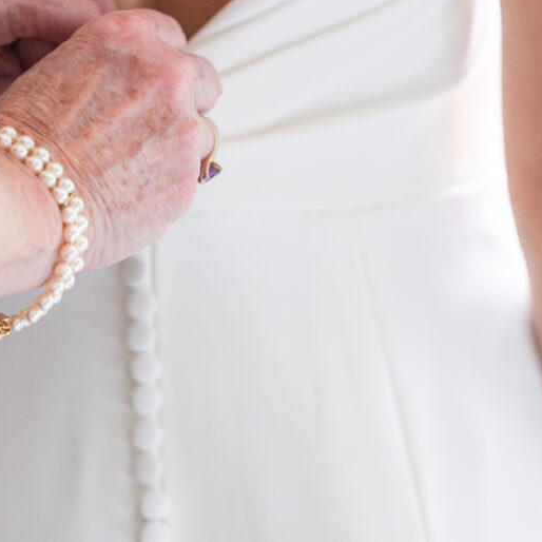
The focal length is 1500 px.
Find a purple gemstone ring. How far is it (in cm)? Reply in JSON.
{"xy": [209, 160], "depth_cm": 54.6}
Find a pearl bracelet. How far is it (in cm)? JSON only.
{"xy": [66, 215], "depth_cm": 47.4}
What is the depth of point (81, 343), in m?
0.581
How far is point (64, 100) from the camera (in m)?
0.505
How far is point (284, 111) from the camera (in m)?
0.609
